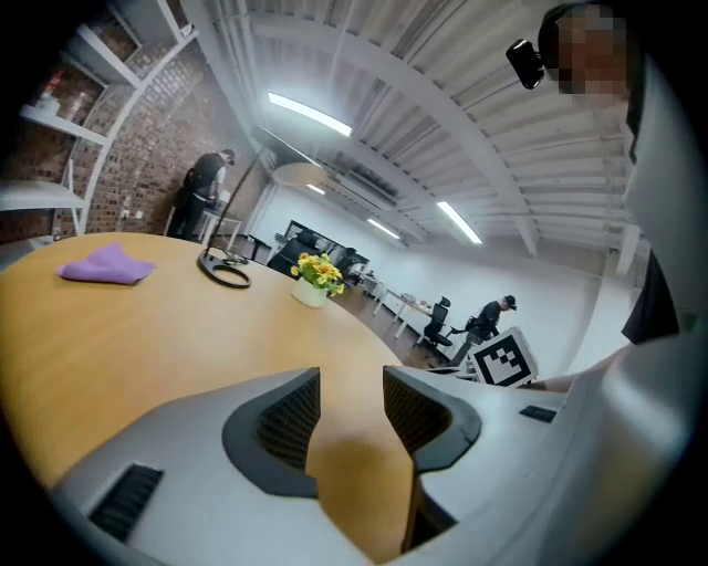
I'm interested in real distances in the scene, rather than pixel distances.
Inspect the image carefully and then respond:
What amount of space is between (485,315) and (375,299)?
3756mm

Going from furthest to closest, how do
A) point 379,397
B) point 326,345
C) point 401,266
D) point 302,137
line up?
1. point 401,266
2. point 302,137
3. point 326,345
4. point 379,397

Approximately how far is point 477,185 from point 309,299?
302.1cm

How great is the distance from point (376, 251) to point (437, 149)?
11.792 feet

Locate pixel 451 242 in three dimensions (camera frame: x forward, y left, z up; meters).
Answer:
(4.110, -2.695, 1.076)

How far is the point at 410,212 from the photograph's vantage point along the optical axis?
170.67 inches

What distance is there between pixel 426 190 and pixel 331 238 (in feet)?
9.834

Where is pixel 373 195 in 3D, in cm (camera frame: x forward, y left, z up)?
(358.9, -47.3, 200.9)

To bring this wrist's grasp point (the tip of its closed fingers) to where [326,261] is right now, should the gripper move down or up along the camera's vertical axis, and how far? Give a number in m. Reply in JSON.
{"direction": "up", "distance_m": 0.127}

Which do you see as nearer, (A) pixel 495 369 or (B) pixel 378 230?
(A) pixel 495 369

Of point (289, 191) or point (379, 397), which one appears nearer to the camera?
point (379, 397)

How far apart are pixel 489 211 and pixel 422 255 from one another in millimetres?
2622

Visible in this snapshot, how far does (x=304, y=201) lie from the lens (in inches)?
181.89

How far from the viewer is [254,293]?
1.532 feet

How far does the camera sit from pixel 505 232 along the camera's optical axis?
266.0 cm

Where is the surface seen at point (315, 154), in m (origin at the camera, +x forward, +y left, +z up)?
(2.898, 0.756, 2.624)

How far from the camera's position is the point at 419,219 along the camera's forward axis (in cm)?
440.2

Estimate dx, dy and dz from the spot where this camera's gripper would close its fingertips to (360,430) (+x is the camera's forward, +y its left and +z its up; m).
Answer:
(0.096, -0.003, -0.174)

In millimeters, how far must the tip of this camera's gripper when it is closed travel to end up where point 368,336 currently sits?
511

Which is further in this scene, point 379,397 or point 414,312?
point 414,312

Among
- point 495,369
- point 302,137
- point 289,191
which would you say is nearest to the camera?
point 495,369

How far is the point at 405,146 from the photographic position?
2114 millimetres

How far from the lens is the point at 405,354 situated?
8.341 feet

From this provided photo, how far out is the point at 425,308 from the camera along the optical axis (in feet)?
10.565

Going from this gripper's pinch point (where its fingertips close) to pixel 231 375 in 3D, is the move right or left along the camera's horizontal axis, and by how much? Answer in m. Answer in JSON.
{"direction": "left", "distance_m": 0.181}

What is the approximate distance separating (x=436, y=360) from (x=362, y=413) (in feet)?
10.742

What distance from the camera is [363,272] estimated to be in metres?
5.359
